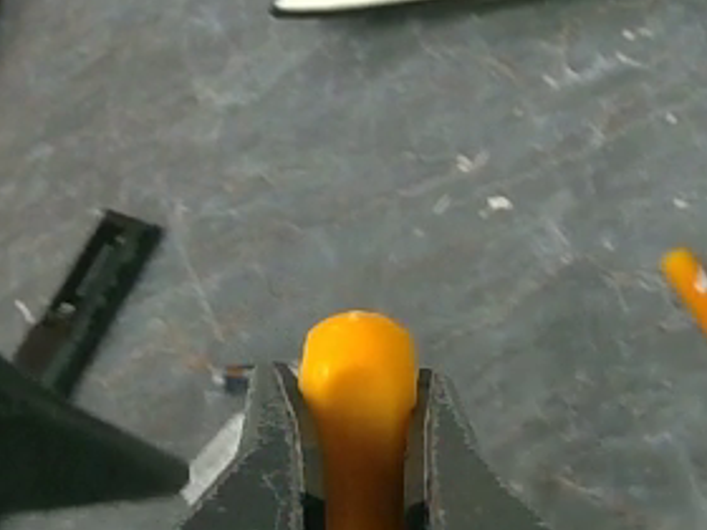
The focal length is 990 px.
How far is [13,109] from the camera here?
57.0cm

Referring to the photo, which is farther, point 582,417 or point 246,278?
point 246,278

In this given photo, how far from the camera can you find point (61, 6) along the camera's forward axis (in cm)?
59.9

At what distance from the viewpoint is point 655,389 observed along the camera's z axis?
0.903ft

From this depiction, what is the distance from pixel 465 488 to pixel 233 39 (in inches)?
15.77

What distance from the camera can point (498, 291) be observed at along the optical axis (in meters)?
0.321

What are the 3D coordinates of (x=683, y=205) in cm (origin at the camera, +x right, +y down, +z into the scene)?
(10.1, -1.8, 29.8)

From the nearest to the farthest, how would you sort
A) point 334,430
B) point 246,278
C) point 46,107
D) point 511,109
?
point 334,430, point 511,109, point 246,278, point 46,107

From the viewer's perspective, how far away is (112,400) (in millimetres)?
404

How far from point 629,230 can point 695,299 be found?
0.127ft

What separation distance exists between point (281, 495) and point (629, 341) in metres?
0.204

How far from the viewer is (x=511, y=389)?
0.301 m

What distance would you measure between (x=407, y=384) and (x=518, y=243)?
8.21 inches

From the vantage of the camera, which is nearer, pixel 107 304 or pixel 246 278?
pixel 246 278

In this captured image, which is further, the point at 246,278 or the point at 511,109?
the point at 246,278

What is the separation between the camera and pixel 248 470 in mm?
111

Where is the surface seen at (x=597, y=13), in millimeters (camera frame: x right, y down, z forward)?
(88, -90, 354)

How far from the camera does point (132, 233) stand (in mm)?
432

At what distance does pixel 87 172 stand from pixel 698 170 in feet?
1.013

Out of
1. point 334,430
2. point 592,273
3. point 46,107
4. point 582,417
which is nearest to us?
point 334,430

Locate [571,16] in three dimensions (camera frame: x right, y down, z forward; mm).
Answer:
(80, -91, 360)

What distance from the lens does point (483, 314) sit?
321 mm
